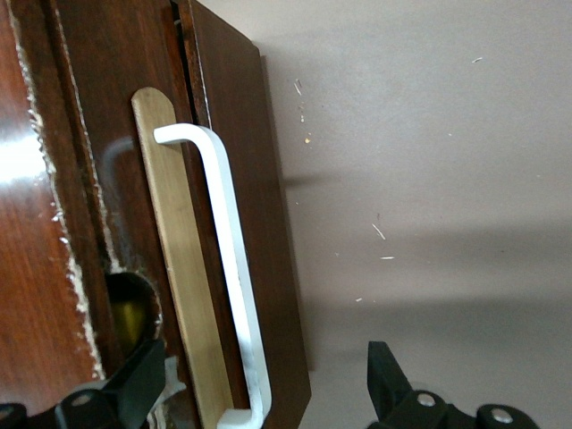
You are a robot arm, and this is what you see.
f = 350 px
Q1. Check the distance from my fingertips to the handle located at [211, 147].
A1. The gap from the gripper tips to the handle located at [211, 147] is around 0.10 meters.

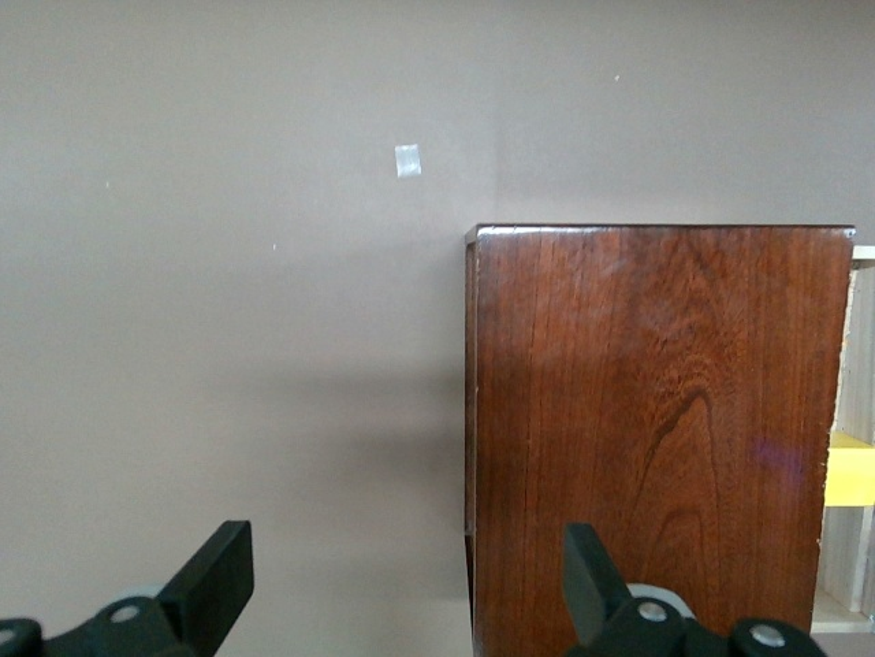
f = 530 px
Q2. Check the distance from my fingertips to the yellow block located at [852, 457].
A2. The gap from the gripper tips to the yellow block located at [852, 457] is around 0.43 meters.

